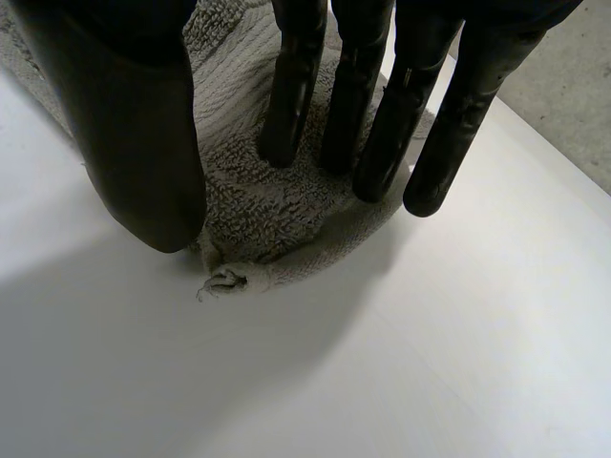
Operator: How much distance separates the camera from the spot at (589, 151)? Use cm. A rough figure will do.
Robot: About 52 centimeters from the camera.
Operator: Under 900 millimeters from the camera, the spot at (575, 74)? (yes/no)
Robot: Yes.
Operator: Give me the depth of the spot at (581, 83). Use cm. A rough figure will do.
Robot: Looks like 50 centimeters.
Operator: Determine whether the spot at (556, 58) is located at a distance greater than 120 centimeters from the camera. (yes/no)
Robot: No.
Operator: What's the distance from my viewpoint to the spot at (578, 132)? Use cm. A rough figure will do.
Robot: It's about 52 centimeters away.
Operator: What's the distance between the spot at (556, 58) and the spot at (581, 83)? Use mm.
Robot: Looks like 48 millimeters.
